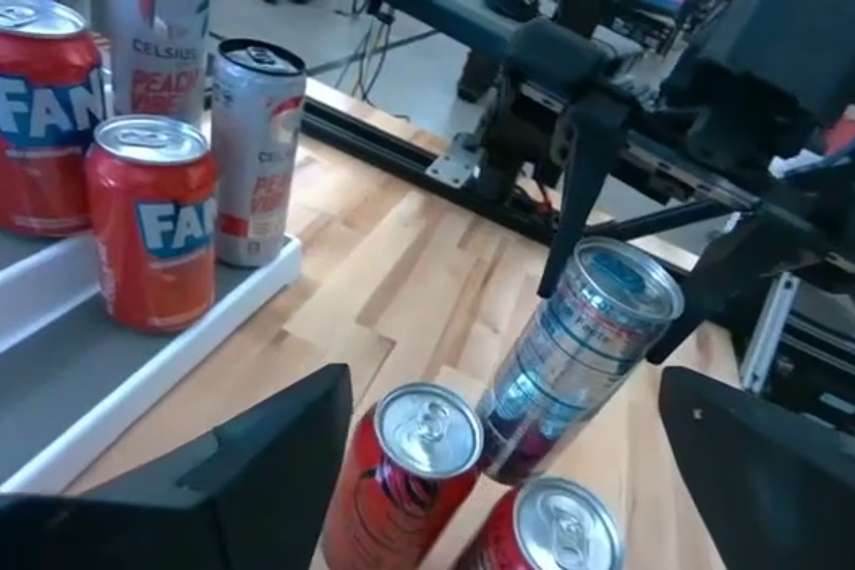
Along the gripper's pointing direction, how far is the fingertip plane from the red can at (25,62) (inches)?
7.0in.
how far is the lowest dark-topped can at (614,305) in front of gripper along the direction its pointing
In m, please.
0.093m forward.
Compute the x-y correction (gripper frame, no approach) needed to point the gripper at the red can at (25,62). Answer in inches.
8.7in to the left, 3.0in up.
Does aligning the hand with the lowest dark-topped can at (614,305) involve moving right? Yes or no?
yes
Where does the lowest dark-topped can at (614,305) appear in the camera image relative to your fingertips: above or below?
Above.
